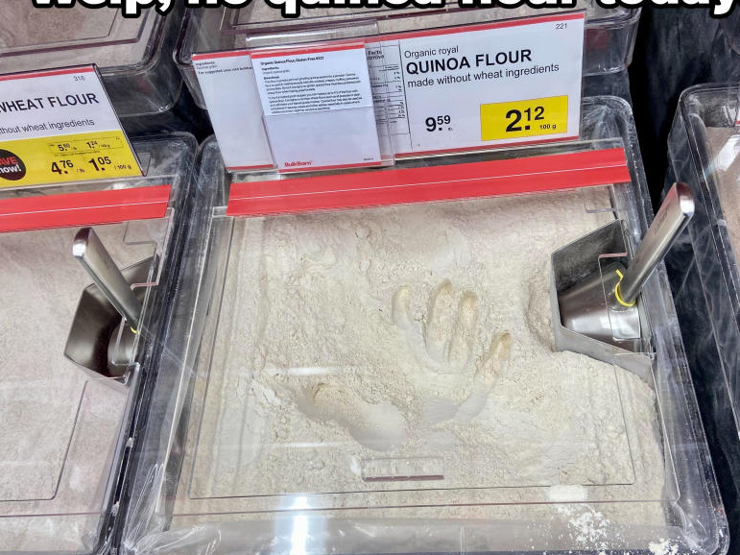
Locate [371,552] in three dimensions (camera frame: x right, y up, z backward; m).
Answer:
(0.00, -0.27, -0.65)

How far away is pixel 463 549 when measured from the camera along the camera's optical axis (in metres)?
0.64

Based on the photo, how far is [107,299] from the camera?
83cm

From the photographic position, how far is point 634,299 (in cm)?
73

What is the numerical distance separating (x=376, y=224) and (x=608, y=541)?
457mm

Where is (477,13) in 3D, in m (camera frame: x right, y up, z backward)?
(0.13, 0.31, -0.78)

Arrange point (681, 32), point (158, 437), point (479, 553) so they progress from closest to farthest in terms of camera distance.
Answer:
1. point (479, 553)
2. point (158, 437)
3. point (681, 32)

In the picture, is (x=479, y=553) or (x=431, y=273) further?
(x=431, y=273)

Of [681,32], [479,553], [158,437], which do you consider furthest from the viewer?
[681,32]

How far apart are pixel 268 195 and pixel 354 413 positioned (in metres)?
0.30

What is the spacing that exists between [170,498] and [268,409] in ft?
0.44

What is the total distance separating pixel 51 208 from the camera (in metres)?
0.90

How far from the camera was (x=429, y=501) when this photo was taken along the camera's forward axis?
2.18 feet

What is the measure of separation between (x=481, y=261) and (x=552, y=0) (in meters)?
0.31

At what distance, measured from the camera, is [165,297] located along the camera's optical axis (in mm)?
839

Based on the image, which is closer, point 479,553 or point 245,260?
point 479,553

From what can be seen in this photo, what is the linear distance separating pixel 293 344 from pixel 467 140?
33 centimetres

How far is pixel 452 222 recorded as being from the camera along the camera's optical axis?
2.80 feet

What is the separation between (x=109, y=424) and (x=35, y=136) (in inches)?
14.5

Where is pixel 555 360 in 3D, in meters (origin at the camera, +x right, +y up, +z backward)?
(0.21, -0.09, -0.73)

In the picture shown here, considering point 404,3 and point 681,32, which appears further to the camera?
point 681,32

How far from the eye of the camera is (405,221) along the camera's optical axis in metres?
0.86

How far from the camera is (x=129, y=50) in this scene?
89cm
